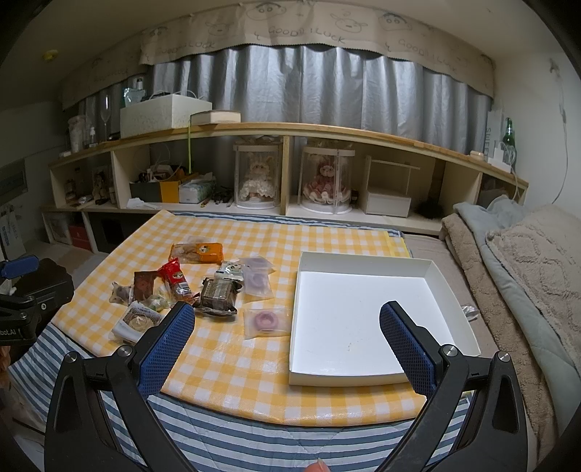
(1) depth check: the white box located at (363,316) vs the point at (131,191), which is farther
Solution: the point at (131,191)
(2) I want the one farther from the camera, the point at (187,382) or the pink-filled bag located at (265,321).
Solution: the pink-filled bag located at (265,321)
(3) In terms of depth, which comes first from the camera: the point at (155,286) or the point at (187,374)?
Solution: the point at (187,374)
